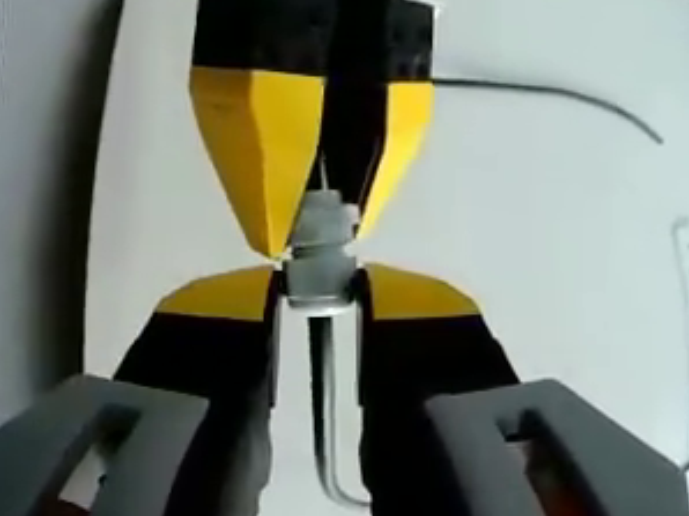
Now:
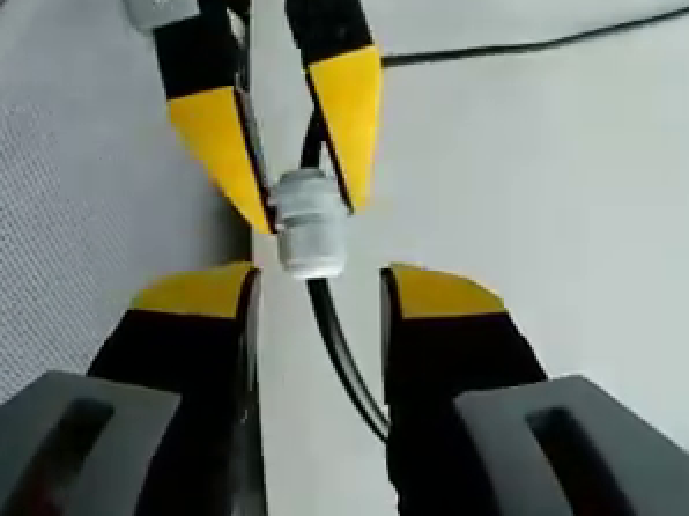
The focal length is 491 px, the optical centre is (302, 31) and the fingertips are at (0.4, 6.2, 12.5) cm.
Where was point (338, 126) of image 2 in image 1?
[388, 158]
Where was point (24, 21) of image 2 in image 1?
out of view
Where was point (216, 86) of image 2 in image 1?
[310, 73]
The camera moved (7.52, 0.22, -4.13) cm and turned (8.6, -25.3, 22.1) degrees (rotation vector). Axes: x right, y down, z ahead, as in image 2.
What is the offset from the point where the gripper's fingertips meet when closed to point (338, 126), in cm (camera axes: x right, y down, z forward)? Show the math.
Same point in image 1: (388, 158)
Lens distortion: small
With the camera's turn undone = (388, 158) rotated by (-8.6, 25.3, -22.1) degrees = (733, 176)
Parallax in x = 733 − 338 = 395 px
Pixels from centre = 733 − 302 = 431 px
Depth = (focal length × move right − pixels from centre × move ahead) ÷ parallax = (491 × 7.52 − 431 × (-4.13)) ÷ 395 = (3692.32 − (-1780.03)) ÷ 395 = 5472.35 ÷ 395 = 13.9 cm
Right of the camera = (x − centre x) × depth ÷ focal length = (338 − 302) × 13.9 ÷ 491 = 1.0 cm
Down from the camera = (y − centre y) × depth ÷ focal length = (126 − 31) × 13.9 ÷ 491 = 2.7 cm
From the fingertips = (right, down, depth) − fingertips = (1.0, 2.7, 13.9) − (0.4, 6.2, 12.5) = (0.6, -3.5, 1.4) cm
Between the fingers? no
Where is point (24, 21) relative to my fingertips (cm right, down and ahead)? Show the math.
Same point in image 1: out of view, so can't triangulate
Estimated depth ≈ 25.6 cm
Right of the camera ≈ -16.4 cm
Down from the camera ≈ -0.6 cm
From the fingertips = (right, down, depth) − fingertips = (-16.4, -0.6, 25.6) − (0.4, 6.2, 12.5) = (-16.8, -6.8, 13.1) cm
Between the fingers? no
